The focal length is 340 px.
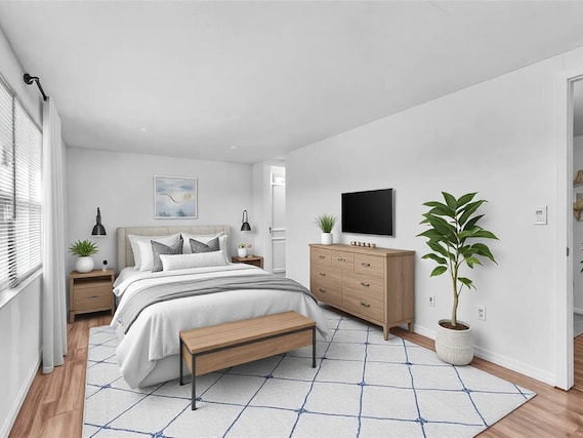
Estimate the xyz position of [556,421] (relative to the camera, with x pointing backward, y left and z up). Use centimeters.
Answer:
(-200, -161, -123)

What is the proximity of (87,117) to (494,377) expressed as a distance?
179 inches

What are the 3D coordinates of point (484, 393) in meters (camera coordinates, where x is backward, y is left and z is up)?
(-2.33, -1.35, -1.22)

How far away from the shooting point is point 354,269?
3.79m

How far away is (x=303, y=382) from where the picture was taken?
2582 mm

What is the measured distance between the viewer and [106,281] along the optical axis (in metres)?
4.78

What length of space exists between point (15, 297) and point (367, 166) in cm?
343

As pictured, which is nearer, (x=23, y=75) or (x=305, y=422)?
(x=305, y=422)

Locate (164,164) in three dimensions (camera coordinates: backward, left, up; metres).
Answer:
(-5.77, 2.11, 0.91)

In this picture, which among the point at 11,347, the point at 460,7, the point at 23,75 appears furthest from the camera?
the point at 23,75

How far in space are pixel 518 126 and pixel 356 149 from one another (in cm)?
190

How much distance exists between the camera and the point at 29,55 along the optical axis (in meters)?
2.40

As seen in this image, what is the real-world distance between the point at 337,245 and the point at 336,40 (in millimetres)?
2628

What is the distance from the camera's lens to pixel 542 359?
248cm

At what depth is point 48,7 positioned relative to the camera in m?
1.87

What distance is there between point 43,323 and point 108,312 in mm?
1986

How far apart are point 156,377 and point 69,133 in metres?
3.40

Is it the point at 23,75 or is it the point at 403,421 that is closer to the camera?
the point at 403,421

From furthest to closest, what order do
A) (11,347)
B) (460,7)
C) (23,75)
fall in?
(23,75) > (11,347) > (460,7)

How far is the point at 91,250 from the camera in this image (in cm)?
484

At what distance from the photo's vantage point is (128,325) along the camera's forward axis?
2726 mm

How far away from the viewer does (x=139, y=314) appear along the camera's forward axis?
270cm
